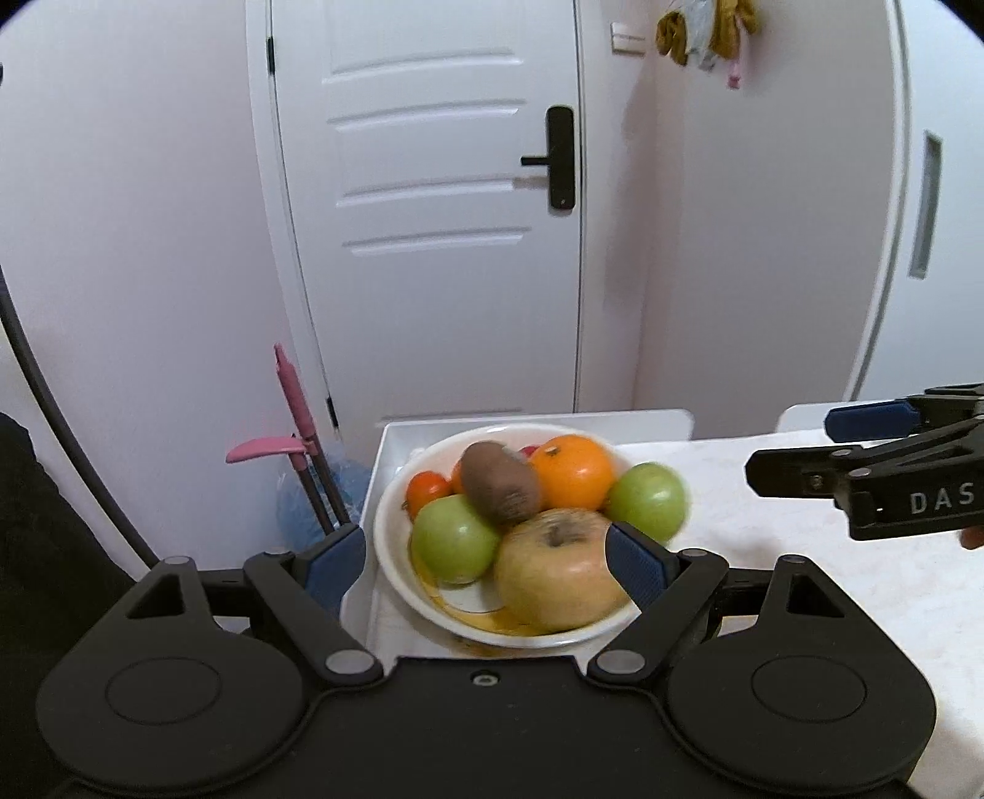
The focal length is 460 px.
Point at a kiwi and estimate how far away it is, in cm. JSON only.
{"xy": [500, 484], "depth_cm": 25.3}
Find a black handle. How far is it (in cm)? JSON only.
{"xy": [558, 159], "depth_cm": 99.3}
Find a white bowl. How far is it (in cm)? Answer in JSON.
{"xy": [391, 528], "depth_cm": 30.3}
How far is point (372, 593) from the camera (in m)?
0.273
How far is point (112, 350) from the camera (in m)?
0.522
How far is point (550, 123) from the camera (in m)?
0.939
